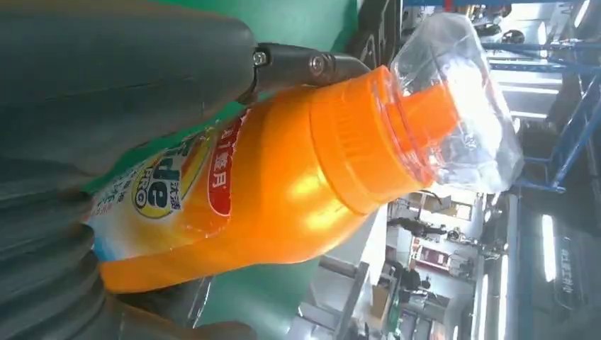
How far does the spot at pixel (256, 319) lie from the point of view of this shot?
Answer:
Close to 0.537m.
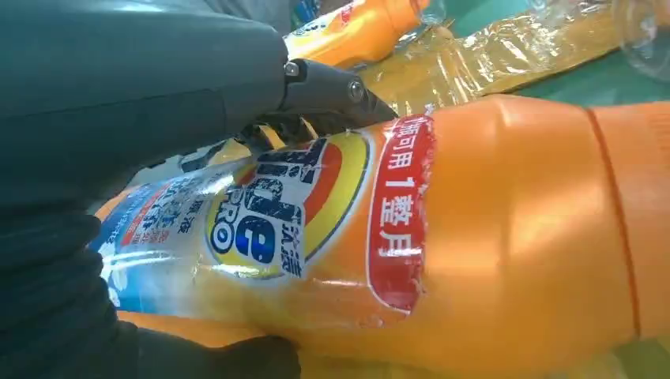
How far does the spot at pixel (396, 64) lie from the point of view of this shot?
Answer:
Close to 0.337m.
